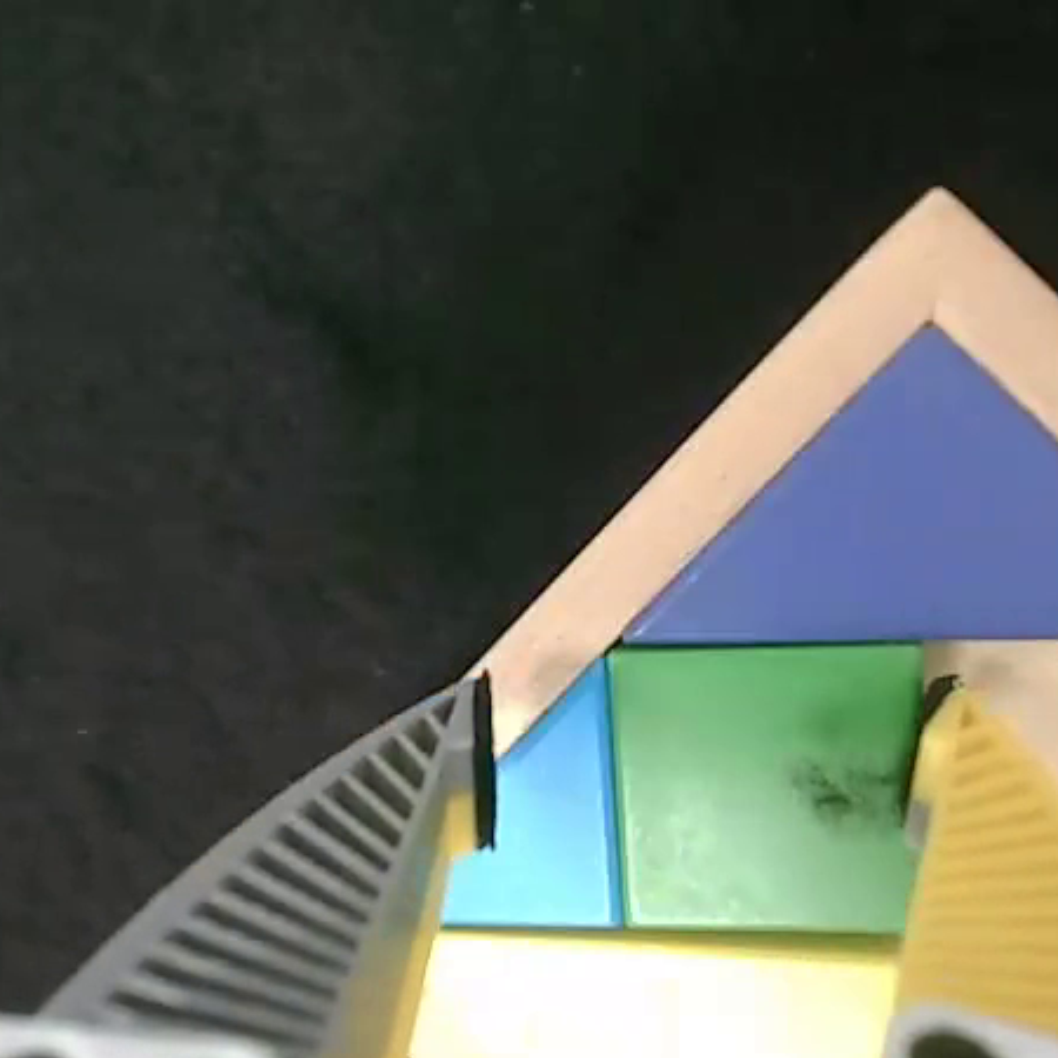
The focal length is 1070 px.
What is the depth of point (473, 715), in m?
0.120
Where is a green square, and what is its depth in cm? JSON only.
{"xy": [767, 788], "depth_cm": 12.8}
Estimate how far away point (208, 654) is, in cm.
14.0
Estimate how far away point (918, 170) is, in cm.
11.3
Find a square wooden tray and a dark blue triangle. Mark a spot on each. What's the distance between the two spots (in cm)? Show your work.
Square wooden tray: at (732, 466), depth ≈ 12.1 cm
Dark blue triangle: at (920, 530), depth ≈ 12.0 cm
Gap across the image ≈ 2.2 cm
Depth gap = 12.1 - 12.0 = 0.1 cm
Straight-line distance = √(gap across the image² + depth gap²) = √(2.2² + 0.1²) = 2.2 cm
